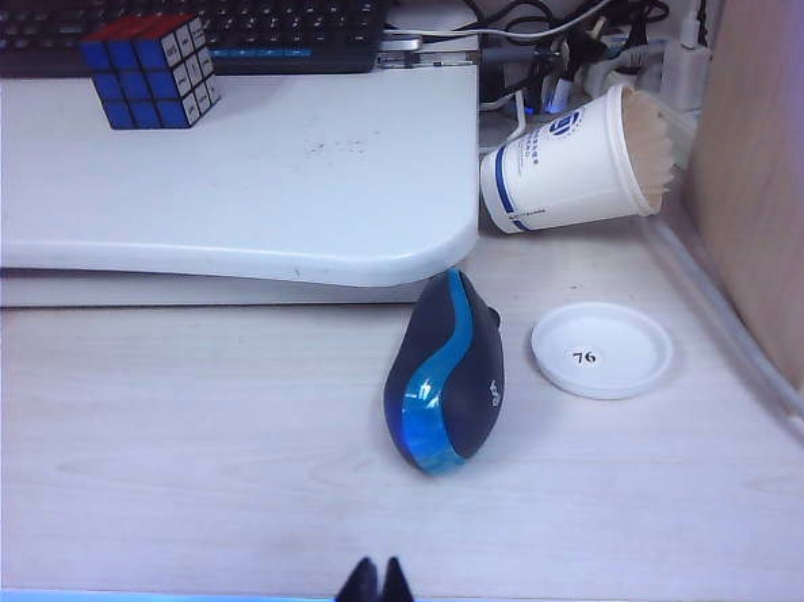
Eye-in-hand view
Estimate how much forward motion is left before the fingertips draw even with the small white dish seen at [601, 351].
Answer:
roughly 20.3 cm
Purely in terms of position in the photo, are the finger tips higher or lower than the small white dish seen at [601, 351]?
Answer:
lower
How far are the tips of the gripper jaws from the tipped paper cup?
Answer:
roughly 29.4 cm
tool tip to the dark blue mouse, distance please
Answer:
roughly 15.1 cm
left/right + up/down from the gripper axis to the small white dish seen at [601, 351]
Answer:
8.8 cm to the right and 9.7 cm down
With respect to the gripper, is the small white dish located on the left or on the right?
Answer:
right
